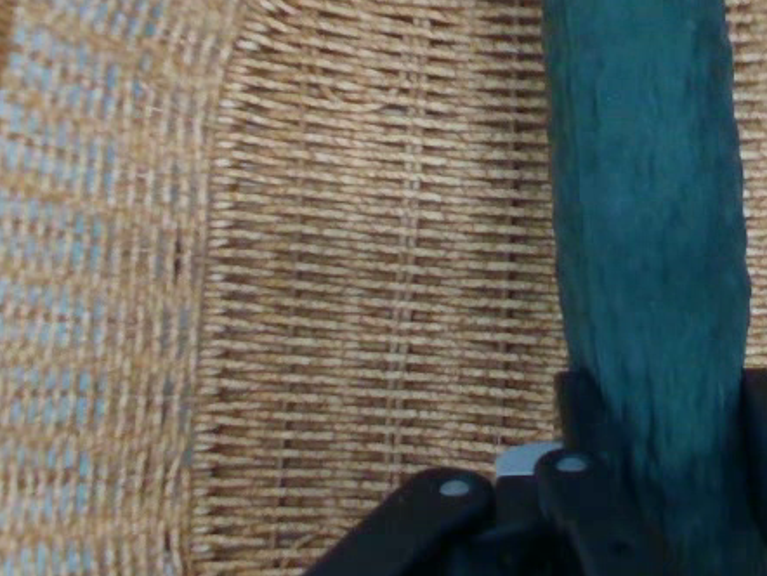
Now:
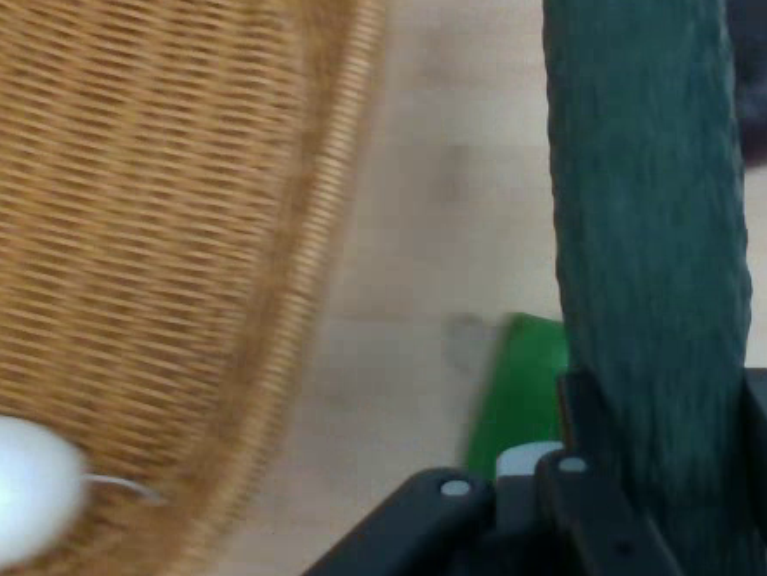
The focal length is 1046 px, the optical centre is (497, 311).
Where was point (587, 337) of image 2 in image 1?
moved
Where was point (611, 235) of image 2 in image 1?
moved
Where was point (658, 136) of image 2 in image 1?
moved
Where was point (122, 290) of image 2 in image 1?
hidden
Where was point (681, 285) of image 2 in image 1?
moved
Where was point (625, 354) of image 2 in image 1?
moved
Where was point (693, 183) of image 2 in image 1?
moved
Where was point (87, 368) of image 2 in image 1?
hidden
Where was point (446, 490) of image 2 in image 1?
on the gripper
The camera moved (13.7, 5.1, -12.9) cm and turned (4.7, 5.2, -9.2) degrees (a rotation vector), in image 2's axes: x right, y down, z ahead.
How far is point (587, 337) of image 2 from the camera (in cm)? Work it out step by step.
Same point in image 1: it moved, so can't triangulate
Depth by eye ≈ 18.7 cm
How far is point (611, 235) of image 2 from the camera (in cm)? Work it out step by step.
Same point in image 1: it moved, so can't triangulate
Depth by eye ≈ 18.4 cm
